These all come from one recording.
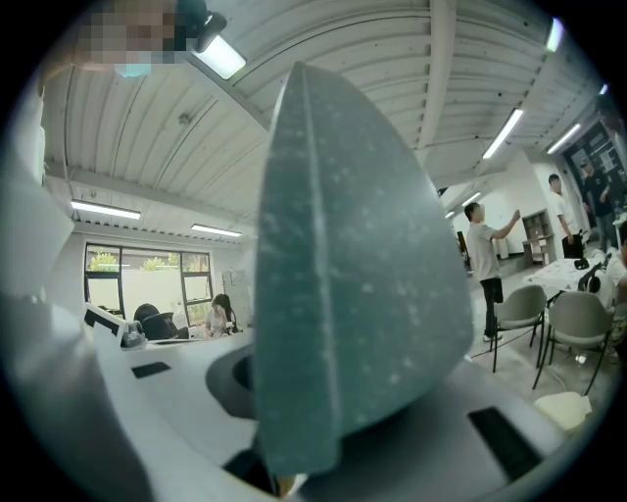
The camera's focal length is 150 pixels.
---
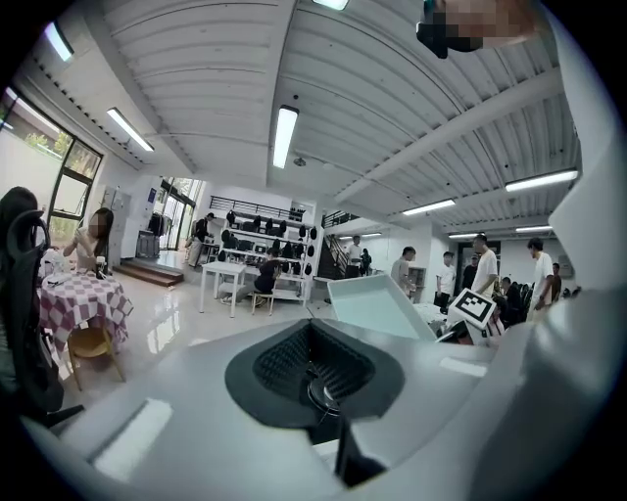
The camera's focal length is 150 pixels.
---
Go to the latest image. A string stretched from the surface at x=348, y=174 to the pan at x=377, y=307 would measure 312 centimeters.
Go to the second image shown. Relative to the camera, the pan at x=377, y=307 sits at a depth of 33 centimeters.
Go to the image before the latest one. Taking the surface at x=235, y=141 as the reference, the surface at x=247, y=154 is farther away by 26 centimeters.
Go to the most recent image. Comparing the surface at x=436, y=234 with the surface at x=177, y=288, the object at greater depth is the surface at x=436, y=234.
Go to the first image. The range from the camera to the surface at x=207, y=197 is 230 centimeters.
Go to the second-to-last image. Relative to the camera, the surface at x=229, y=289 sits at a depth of 400 centimeters.
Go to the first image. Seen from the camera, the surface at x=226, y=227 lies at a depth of 360 centimeters.
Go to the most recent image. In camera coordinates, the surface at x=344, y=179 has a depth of 311 centimeters.
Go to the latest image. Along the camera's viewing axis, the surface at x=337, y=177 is 309 centimeters out.
